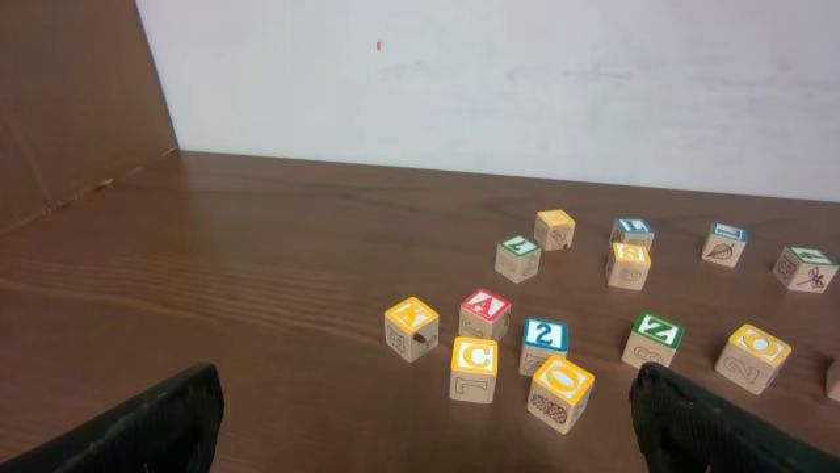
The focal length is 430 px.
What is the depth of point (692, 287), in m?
0.39
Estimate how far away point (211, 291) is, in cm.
38.5
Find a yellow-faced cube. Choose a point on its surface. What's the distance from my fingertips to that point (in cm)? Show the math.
Where the fingertips would meet: at (418, 388), depth ≈ 9.5 cm
Yellow-faced cube: at (412, 322), depth ≈ 30.7 cm
Ahead = object depth - fingertip depth = 30.7 - 9.5 = 21.2 cm
Right of the fingertips ≈ -0.6 cm
Down from the fingertips ≈ 2.8 cm
Total distance = sqrt(ahead^2 + right^2 + down^2) = sqrt(21.2^2 + (-0.6)^2 + 2.8^2) = 21.4 cm
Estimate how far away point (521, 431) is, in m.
0.27
